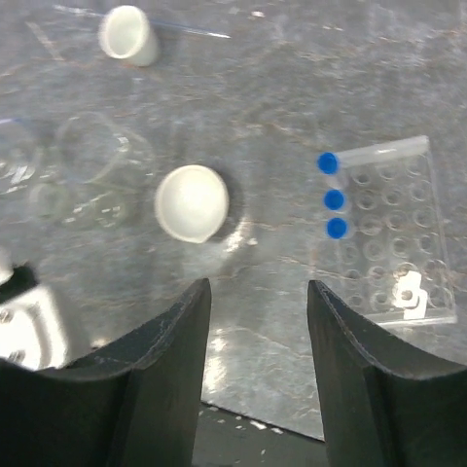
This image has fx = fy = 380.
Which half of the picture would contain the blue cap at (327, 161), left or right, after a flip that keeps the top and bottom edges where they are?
Left
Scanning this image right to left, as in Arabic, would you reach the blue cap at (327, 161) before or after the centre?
Before
